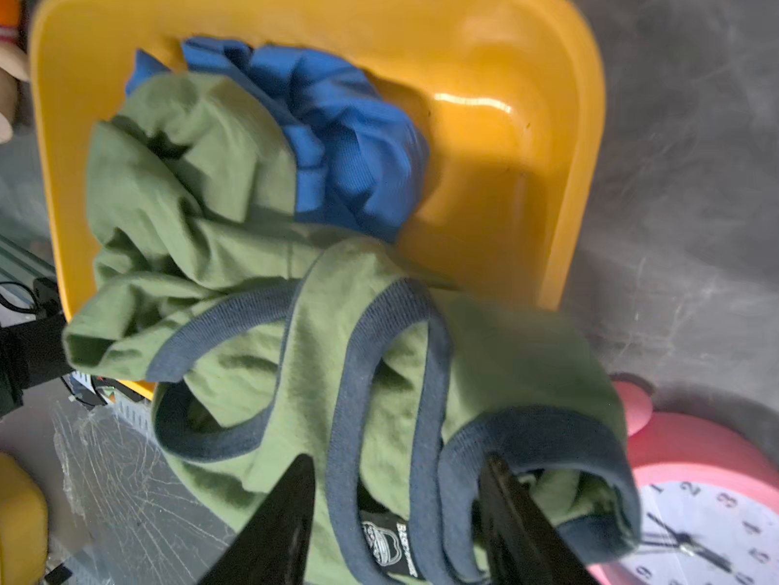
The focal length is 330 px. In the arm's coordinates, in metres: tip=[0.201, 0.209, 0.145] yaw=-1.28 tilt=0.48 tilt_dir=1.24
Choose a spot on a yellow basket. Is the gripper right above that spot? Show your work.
Yellow basket: at (491, 71)
Spot straight below the gripper: (423, 413)
Gap right in the image: about 0.007 m
Gap up in the image: about 0.137 m
Image right, in the arm's axes = (cos(yaw), sin(yaw)) = (cos(-1.28), sin(-1.28)) = (0.287, -0.958)
Image up, in the arm's axes = (-sin(yaw), cos(yaw)) = (0.958, 0.287)
Move = gap right * image right + gap up * image up = 0.007 * (0.287, -0.958) + 0.137 * (0.958, 0.287) = (0.133, 0.033) m
Target = tip + move = (0.201, 0.209) + (0.133, 0.033) = (0.334, 0.242) m
Distance to move = sqrt(0.133^2 + 0.033^2) = 0.137 m
Lined up (within 0.02 m)? 0.137 >= 0.02, so no
